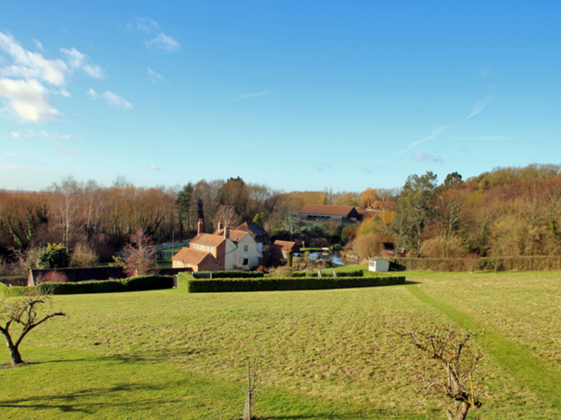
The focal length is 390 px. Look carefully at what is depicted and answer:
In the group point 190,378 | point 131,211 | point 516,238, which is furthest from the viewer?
point 131,211

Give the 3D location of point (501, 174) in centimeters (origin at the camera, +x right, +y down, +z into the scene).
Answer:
(4026, -637, 7331)

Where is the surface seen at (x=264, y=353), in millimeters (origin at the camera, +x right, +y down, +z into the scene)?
(-555, 4864, 12770)

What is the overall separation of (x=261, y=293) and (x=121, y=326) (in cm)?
1322

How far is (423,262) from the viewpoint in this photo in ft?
137

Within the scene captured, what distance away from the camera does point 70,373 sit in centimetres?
1055

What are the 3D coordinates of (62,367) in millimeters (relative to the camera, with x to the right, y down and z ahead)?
(-6522, 4724, 11087)

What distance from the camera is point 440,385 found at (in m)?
6.26

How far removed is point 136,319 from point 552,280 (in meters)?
28.5

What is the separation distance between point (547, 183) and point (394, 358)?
168 ft

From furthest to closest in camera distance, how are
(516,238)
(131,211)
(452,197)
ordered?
(131,211) > (452,197) > (516,238)

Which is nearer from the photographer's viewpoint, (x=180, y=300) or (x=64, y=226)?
(x=180, y=300)

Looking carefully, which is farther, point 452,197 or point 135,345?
point 452,197

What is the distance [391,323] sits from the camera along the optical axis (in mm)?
16733

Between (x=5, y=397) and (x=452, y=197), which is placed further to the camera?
(x=452, y=197)

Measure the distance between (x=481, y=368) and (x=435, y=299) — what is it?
12953mm

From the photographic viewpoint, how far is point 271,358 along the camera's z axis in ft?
40.4

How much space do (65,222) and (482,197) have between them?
2388 inches

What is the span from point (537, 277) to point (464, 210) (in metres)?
20.5

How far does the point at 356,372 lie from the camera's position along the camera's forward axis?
36.4ft

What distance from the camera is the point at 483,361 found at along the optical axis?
1210 cm

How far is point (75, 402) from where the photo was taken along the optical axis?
28.5ft

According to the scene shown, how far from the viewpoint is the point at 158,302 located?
23.0 meters
